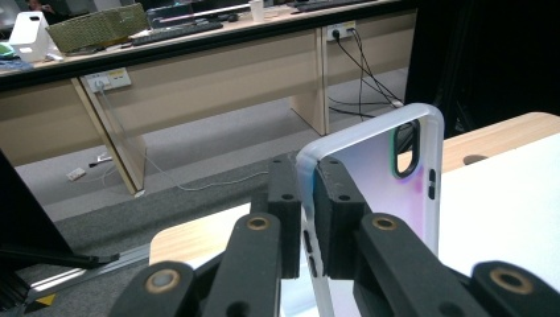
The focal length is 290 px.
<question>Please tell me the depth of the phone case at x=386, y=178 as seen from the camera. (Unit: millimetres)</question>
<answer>139 millimetres</answer>
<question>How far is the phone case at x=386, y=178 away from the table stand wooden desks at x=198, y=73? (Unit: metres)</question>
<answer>1.429 metres</answer>
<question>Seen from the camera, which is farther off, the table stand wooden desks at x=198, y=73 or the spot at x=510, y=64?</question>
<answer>the table stand wooden desks at x=198, y=73</answer>
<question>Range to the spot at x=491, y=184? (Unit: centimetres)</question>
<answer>43.2 centimetres</answer>
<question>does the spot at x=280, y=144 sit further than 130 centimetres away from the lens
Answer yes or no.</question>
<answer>yes</answer>
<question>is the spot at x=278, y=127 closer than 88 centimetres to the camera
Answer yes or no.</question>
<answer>no</answer>
